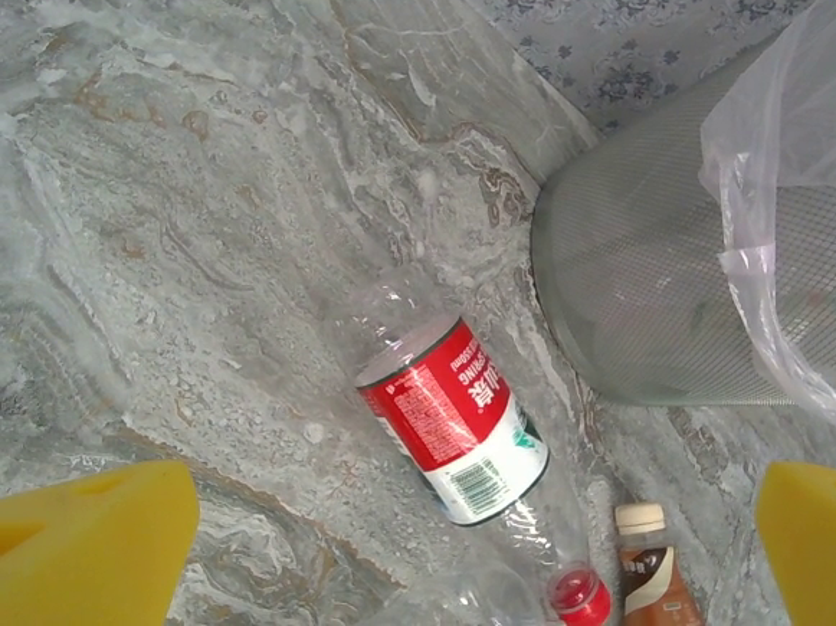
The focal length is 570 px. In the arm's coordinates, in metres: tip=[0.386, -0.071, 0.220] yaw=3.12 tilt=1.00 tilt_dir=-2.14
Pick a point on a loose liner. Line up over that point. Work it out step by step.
Loose liner: at (828, 180)
Spot straight below the gripper: (180, 489)
Offset right in the picture ≈ 0.186 m
Offset up in the picture ≈ 0.123 m
Picture right, in the arm's axes = (cos(yaw), sin(yaw)) = (cos(3.12), sin(3.12)) = (-1.000, 0.022)
Picture up, in the arm's axes = (-sin(yaw), cos(yaw)) = (-0.022, -1.000)
Move = offset right × picture right + offset up × picture up = 0.186 × (-1.000, 0.022) + 0.123 × (-0.022, -1.000) = (-0.189, -0.119) m
New position = tip + move = (0.386, -0.071) + (-0.189, -0.119) = (0.197, -0.190) m
Length of the move = √((-0.189)² + (-0.119)²) = 0.223 m
Lined up to begin with (within 0.02 m)? 0.223 ≥ 0.02, so no
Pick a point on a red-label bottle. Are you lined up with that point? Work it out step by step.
Red-label bottle: at (453, 418)
Spot straight below the gripper: (180, 489)
Offset right in the picture ≈ 0.104 m
Offset up in the picture ≈ 0.033 m
Picture right, in the arm's axes = (cos(yaw), sin(yaw)) = (cos(3.12), sin(3.12)) = (-1.000, 0.022)
Picture up, in the arm's axes = (-sin(yaw), cos(yaw)) = (-0.022, -1.000)
Move = offset right × picture right + offset up × picture up = 0.104 × (-1.000, 0.022) + 0.033 × (-0.022, -1.000) = (-0.105, -0.031) m
New position = tip + move = (0.386, -0.071) + (-0.105, -0.031) = (0.281, -0.102) m
Length of the move = √((-0.105)² + (-0.031)²) = 0.109 m
Lined up (within 0.02 m)? 0.109 ≥ 0.02, so no
